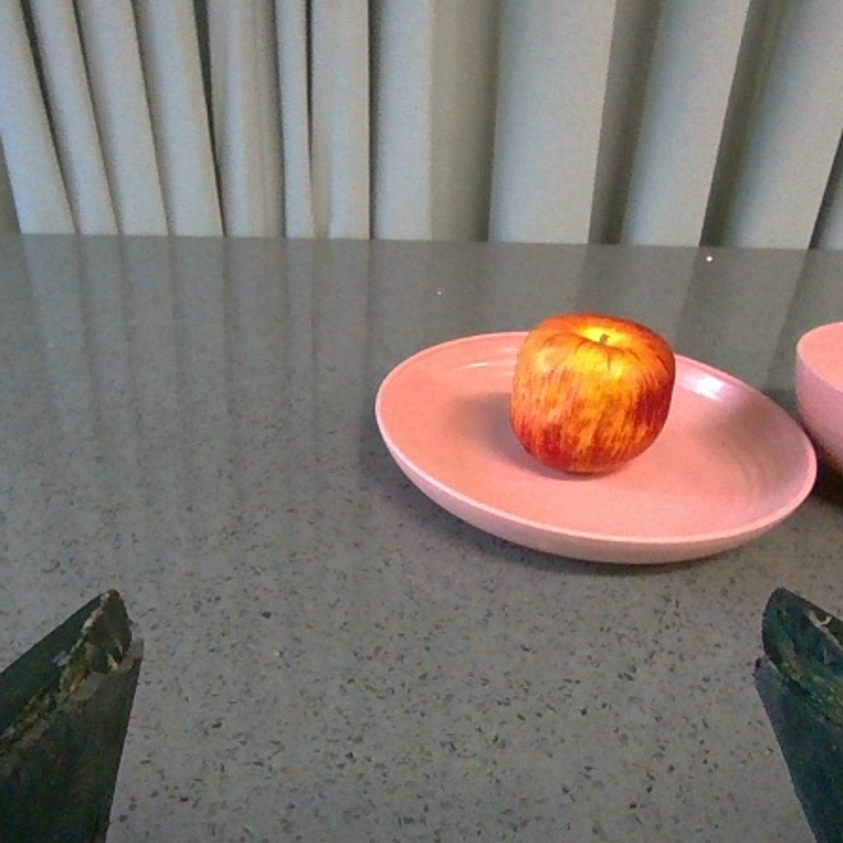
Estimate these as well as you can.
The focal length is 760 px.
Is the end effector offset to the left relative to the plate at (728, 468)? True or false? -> true
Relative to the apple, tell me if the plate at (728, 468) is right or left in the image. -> right
